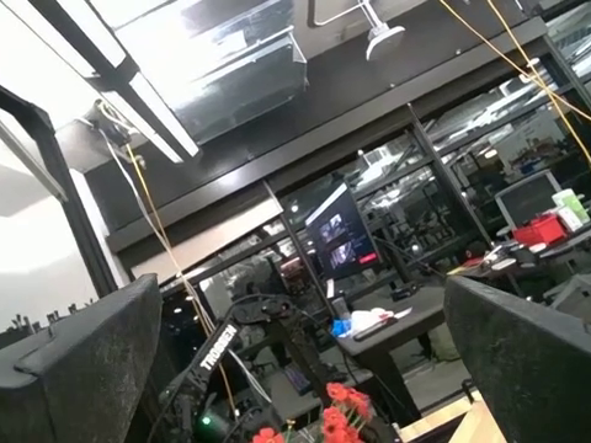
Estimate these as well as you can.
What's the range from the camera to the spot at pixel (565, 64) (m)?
3.610m, roughly.
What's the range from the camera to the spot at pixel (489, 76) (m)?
3.590m, roughly.
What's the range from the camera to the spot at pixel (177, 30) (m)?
2.339m, roughly.
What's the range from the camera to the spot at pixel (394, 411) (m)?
1.268m, roughly.
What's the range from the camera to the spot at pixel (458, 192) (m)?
3.557m, roughly.
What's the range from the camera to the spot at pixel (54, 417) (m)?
0.059m, roughly.
